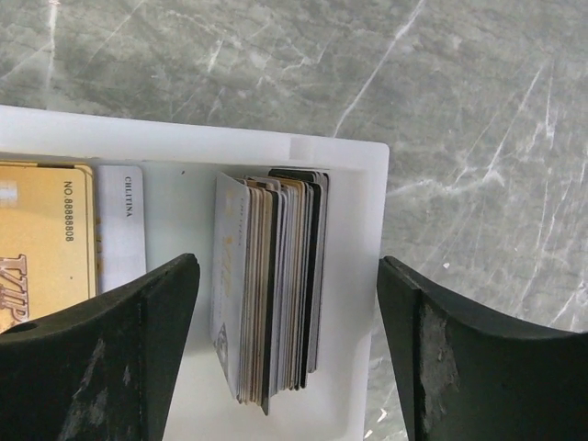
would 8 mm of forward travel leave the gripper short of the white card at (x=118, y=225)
Yep.
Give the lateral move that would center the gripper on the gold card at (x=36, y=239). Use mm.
103 mm left.
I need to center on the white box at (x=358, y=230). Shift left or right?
Right.
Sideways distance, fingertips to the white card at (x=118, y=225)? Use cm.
8.0 cm left.
